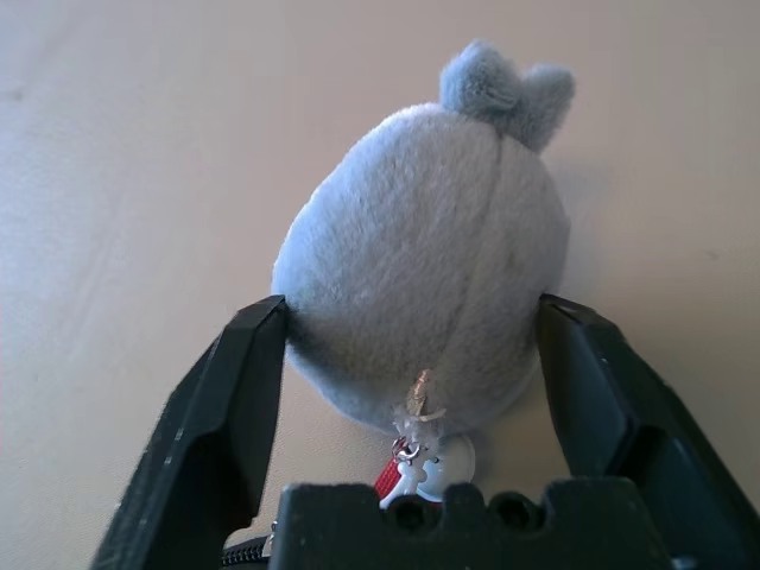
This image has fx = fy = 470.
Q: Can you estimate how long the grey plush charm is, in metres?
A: 0.097
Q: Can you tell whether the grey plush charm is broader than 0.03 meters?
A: yes
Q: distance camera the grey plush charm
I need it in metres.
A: 0.108
